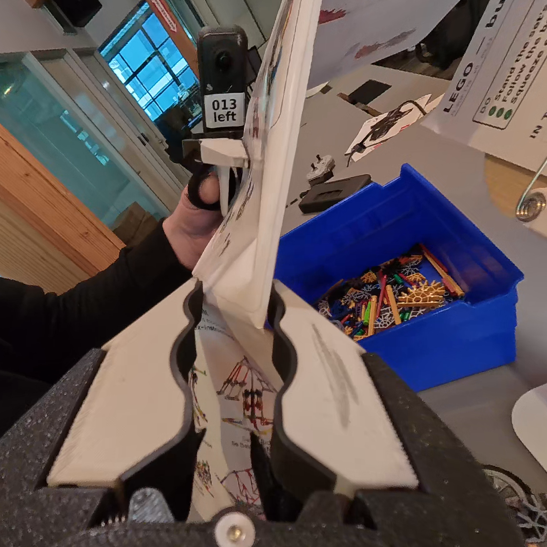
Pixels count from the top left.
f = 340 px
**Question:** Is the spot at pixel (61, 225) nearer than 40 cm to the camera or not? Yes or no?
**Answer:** No

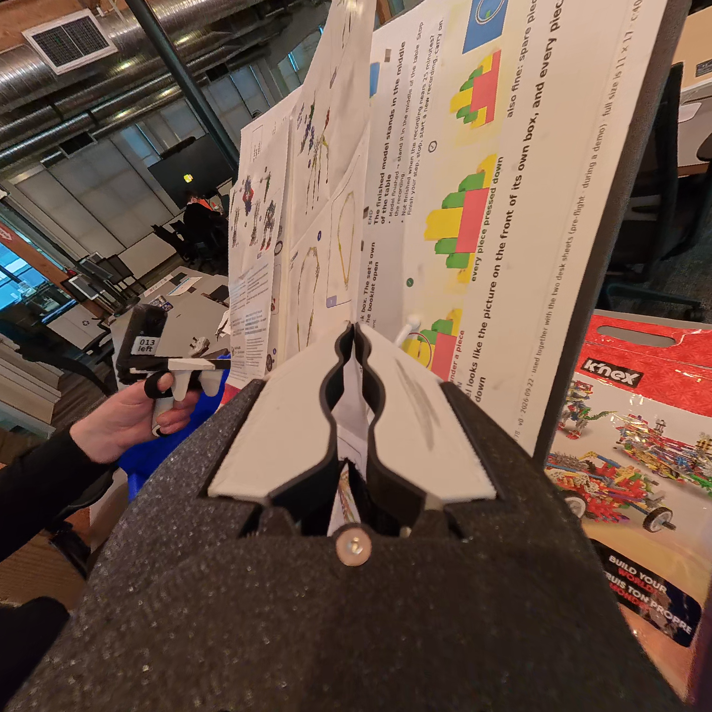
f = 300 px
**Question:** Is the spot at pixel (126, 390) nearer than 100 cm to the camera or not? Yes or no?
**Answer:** Yes

